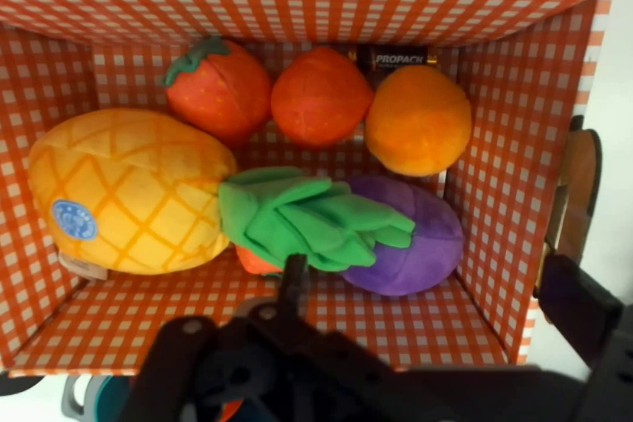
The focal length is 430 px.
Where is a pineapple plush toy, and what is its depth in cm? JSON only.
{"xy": [186, 198], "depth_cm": 19.4}
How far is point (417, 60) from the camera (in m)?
0.234
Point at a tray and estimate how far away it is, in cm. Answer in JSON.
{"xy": [505, 148], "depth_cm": 21.0}
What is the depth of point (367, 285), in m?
0.230
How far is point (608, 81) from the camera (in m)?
0.259
